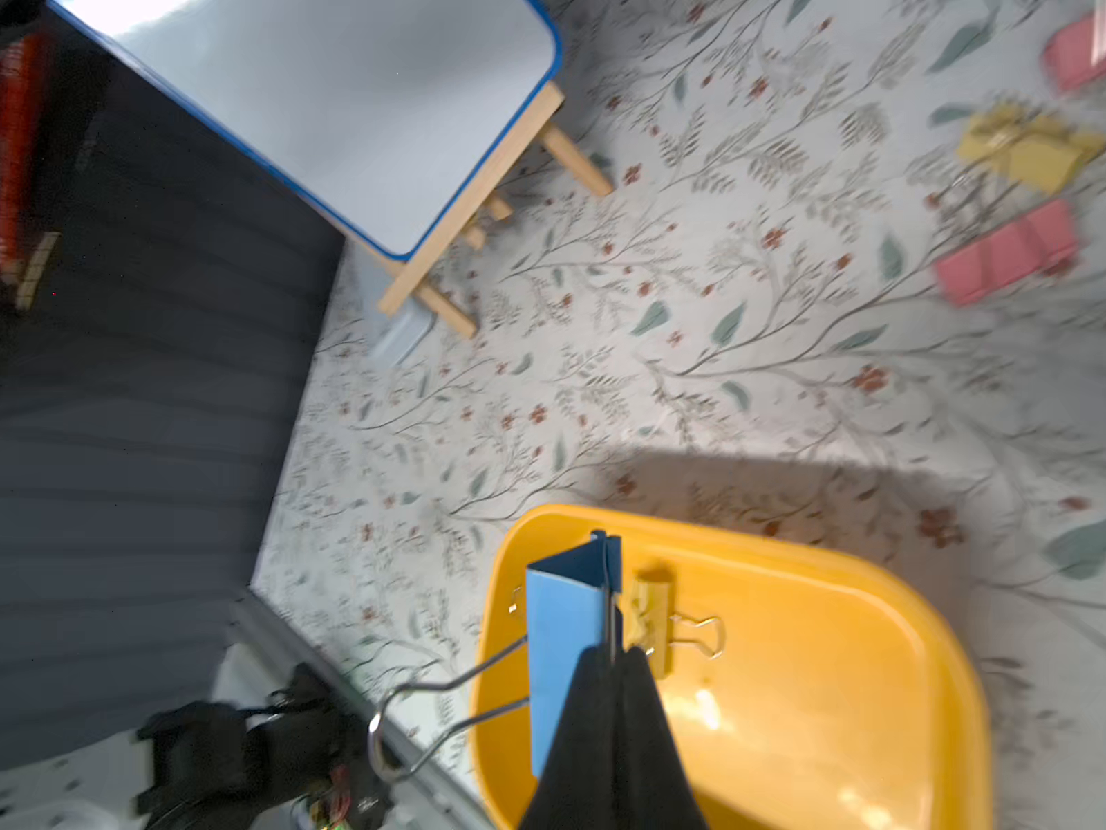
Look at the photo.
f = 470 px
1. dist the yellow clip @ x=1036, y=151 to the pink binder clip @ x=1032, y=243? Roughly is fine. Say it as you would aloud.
four centimetres
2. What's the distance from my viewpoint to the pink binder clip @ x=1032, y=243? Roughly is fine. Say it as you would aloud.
twenty-one centimetres
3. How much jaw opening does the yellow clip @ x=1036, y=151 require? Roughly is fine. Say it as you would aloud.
three centimetres
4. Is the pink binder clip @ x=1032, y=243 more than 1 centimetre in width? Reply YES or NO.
YES
